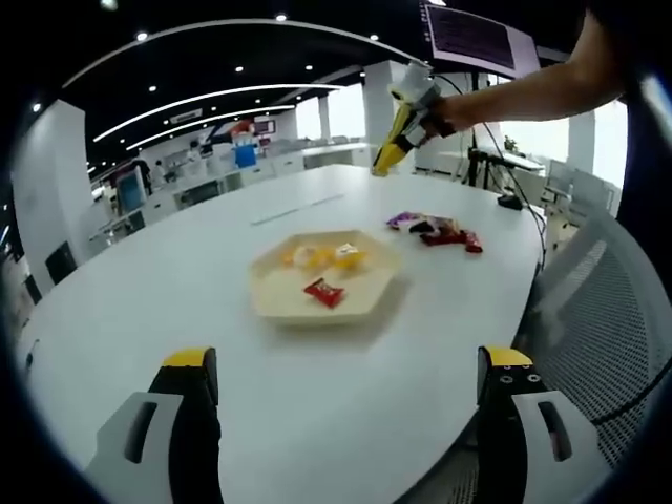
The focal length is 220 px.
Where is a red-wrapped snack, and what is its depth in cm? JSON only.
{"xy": [328, 294], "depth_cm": 26.8}
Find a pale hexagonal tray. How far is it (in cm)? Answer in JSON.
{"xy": [280, 301], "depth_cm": 27.4}
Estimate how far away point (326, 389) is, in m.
0.18
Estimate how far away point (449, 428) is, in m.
0.13
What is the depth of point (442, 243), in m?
0.39
